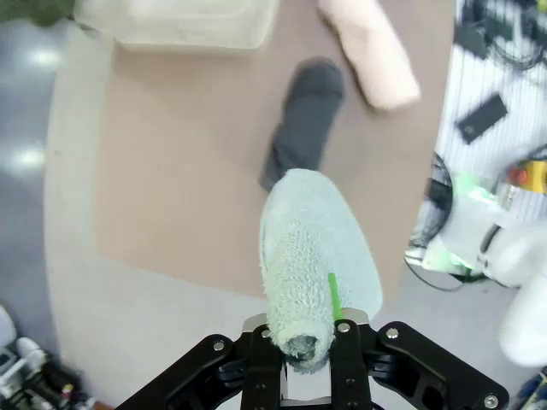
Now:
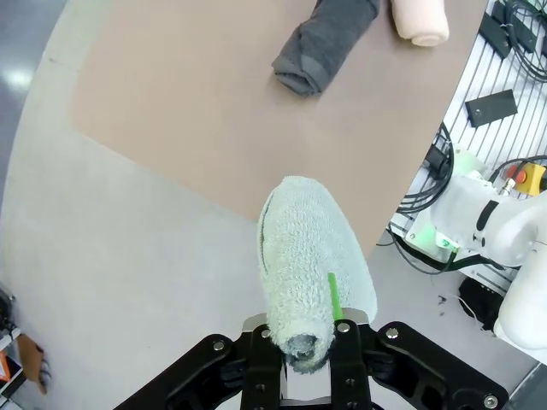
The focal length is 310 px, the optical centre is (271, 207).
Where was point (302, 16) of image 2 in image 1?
[274, 113]
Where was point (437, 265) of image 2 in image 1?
[457, 277]
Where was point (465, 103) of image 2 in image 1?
[454, 123]
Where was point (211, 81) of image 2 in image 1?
[212, 198]
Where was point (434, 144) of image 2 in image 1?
[431, 177]
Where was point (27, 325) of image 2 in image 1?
[99, 392]
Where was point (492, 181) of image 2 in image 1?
[494, 191]
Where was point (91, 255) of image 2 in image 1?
[148, 320]
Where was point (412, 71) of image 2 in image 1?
[391, 133]
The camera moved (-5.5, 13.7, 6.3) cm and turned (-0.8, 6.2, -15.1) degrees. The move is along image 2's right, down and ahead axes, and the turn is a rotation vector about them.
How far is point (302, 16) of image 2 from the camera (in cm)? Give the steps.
Match in image 1: (274, 113)
Lens distortion: too large to triangulate
Depth ≈ 41.5 cm
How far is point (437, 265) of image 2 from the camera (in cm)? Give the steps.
Match in image 1: (457, 277)
Lens distortion: too large to triangulate
Depth ≈ 63.7 cm
